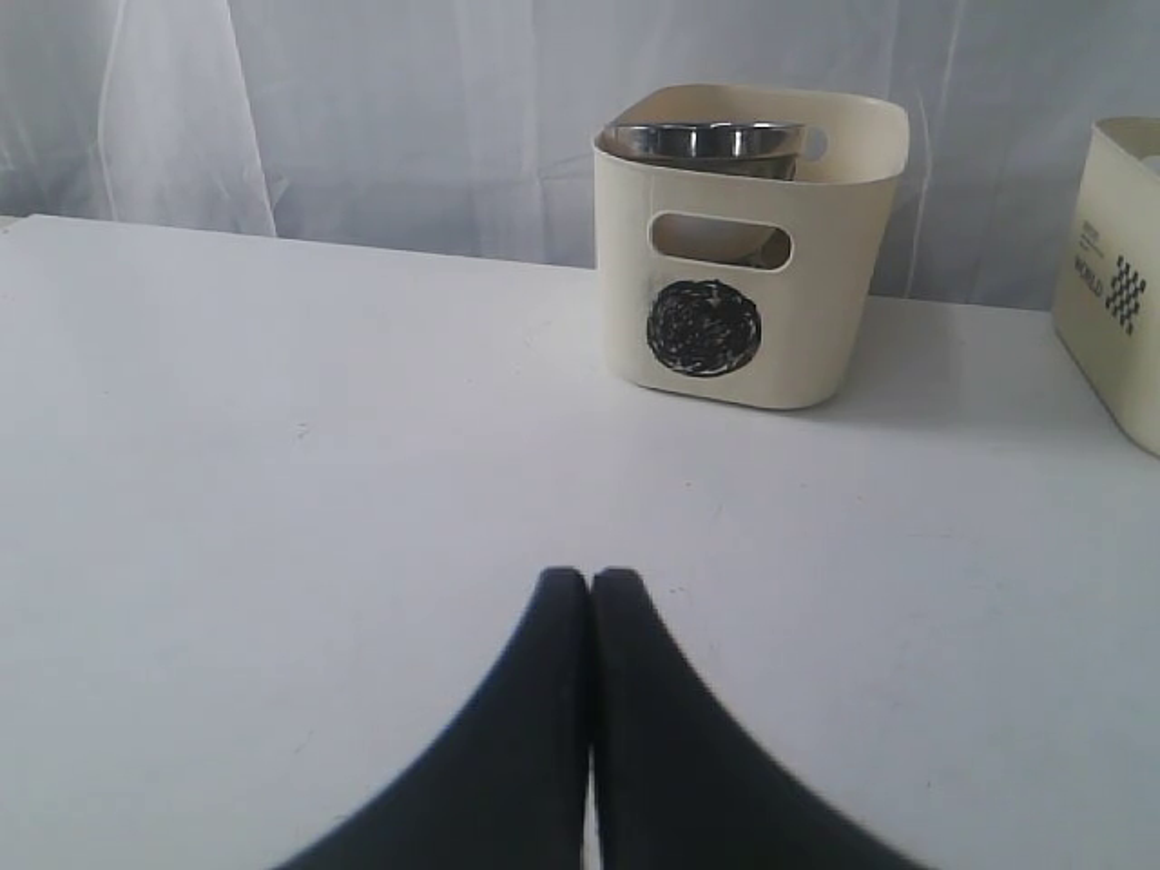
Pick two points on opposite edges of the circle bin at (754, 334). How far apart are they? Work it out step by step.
True size ≈ 17.8 cm
Edges: (597, 235), (876, 256)
Apparent size = sqrt((876 - 597)^2 + (256 - 235)^2) = 280 px
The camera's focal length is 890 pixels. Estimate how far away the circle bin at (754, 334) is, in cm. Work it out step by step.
Distance = focal length * true size / apparent size = 890 * 17.8 / 280 = 56.6 cm
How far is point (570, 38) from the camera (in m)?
0.782
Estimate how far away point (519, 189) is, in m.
0.855
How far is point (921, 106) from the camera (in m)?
0.752
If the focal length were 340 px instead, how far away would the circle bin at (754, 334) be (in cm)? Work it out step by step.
Distance = focal length * true size / apparent size = 340 * 17.8 / 280 = 21.6 cm
